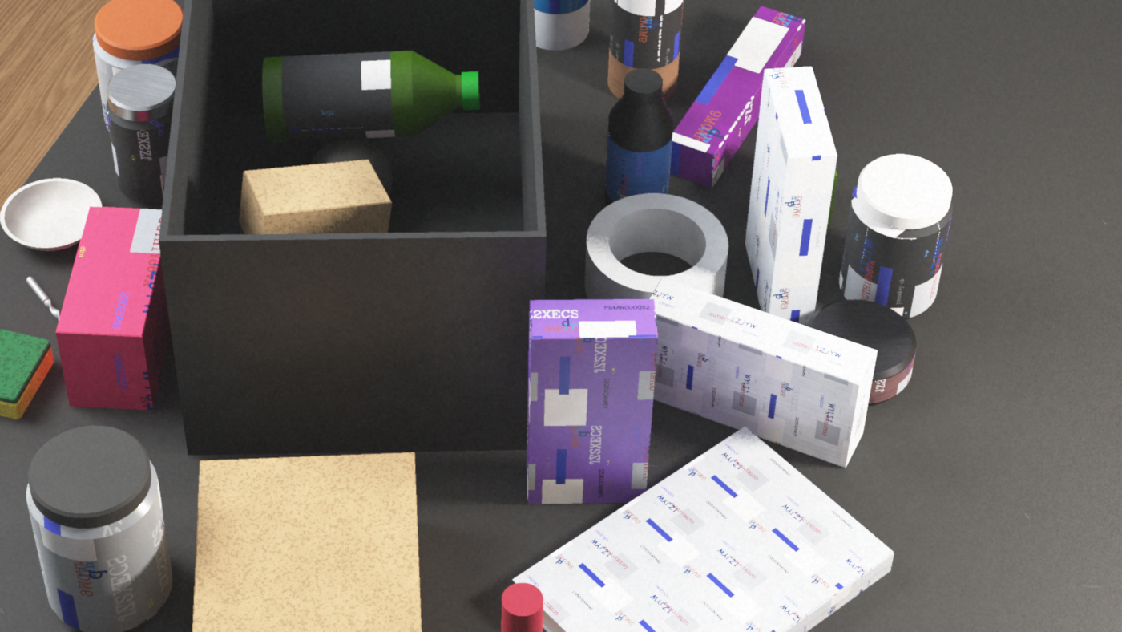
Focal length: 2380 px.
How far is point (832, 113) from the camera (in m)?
2.035
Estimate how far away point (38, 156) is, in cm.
326.6
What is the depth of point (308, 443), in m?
1.748
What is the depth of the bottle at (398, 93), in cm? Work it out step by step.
True size ≈ 16.9 cm
Edges: (262, 100), (479, 90)
Size in pixels = sqrt((479 - 262)^2 + (100 - 90)^2) = 217 px
Distance = focal length * true size / size in pixels = 2380 * 16.9 / 217 = 185.4 cm
